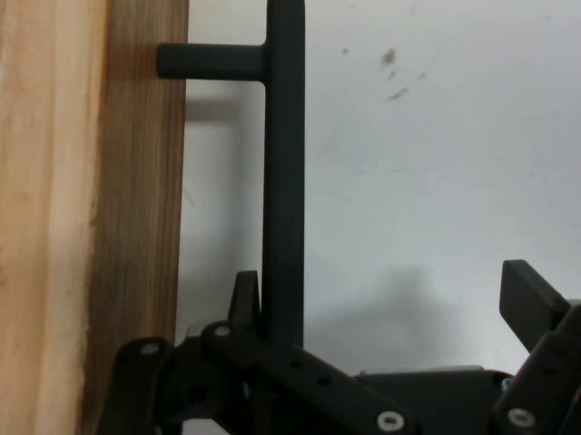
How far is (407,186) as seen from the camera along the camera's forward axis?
261 mm

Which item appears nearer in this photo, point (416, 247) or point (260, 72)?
point (260, 72)

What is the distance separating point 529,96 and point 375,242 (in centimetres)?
10.5

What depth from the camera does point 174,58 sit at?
0.618ft

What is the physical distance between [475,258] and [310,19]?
0.465ft

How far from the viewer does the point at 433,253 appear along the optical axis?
255 millimetres

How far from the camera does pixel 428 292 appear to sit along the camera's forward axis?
252 millimetres

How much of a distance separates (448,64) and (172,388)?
0.214 metres

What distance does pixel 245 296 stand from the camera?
16.1 cm

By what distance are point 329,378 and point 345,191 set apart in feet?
0.525

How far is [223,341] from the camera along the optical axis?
12.8 cm

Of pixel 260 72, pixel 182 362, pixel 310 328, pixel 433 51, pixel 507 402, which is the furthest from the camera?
pixel 433 51

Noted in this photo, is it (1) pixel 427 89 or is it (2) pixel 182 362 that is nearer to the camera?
(2) pixel 182 362

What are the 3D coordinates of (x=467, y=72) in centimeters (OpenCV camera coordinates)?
(8.6, -7.1, 27.1)

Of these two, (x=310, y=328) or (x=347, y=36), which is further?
(x=347, y=36)

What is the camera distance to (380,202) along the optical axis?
0.260m

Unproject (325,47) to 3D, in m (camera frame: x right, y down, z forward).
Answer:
(0.017, -0.084, 0.273)

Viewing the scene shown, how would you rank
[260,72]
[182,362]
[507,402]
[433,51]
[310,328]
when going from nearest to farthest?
[507,402] < [182,362] < [260,72] < [310,328] < [433,51]

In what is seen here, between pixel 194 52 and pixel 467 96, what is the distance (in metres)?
0.143

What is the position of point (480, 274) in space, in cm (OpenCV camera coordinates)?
(8.7, 2.6, 25.4)

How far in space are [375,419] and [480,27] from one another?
0.780 feet

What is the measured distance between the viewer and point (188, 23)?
0.271m

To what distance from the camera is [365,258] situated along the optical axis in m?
0.255
